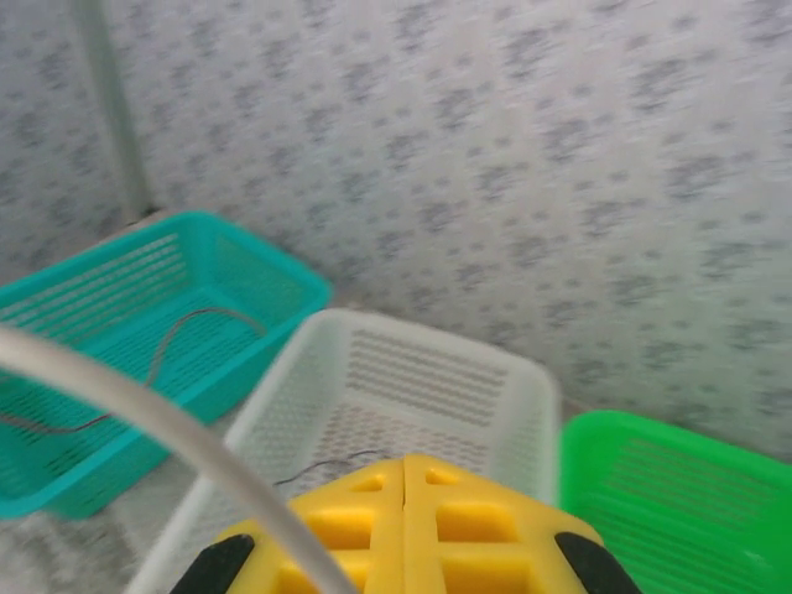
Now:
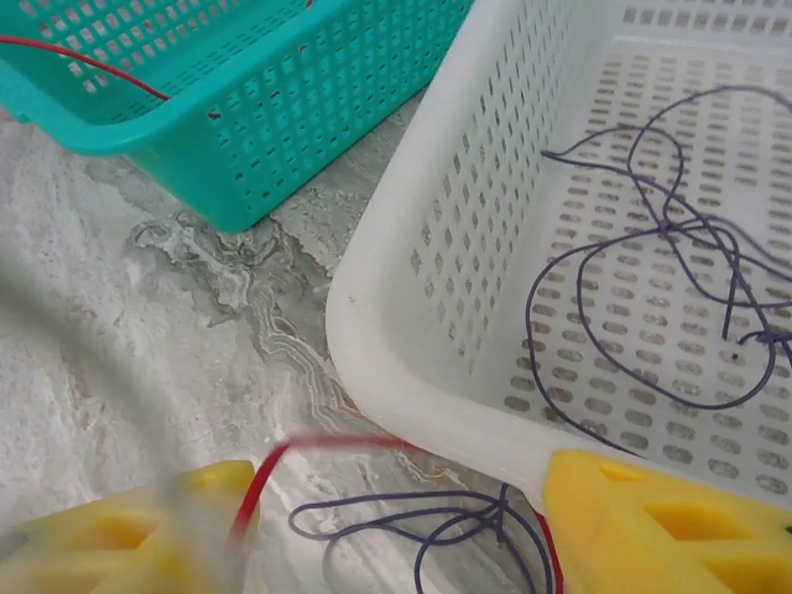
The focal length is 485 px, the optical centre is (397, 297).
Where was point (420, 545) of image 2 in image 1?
out of view
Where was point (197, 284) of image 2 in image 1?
[39, 562]
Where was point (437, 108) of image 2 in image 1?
[186, 508]
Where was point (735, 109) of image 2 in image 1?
[393, 450]
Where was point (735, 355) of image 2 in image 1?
out of view
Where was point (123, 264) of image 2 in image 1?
out of view
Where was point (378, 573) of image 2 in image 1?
out of view
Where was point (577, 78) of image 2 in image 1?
[312, 423]
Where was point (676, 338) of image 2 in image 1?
out of view
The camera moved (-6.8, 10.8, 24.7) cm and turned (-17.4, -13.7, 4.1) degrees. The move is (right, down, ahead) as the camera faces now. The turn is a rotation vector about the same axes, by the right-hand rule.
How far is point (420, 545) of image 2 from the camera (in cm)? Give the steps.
In image 1: out of view, so can't triangulate
Depth by eye ≈ 18.6 cm
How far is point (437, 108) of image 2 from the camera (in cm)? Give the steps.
In image 1: (186, 508)
Lens distortion: small
With the camera's turn undone = (186, 508) rotated by (17.4, 13.7, -4.1) degrees = (333, 349)
Shift in y = 349 - 108 = 241 px
Pixels from centre = 349 - 297 = 52 px
Depth = (focal length * move down - pixels from centre * move ahead) / shift = (485 * 10.8 - 52 * 24.7) / 241 = (5238 - 1284.4) / 241 = 3953.6 / 241 = 16.4 cm
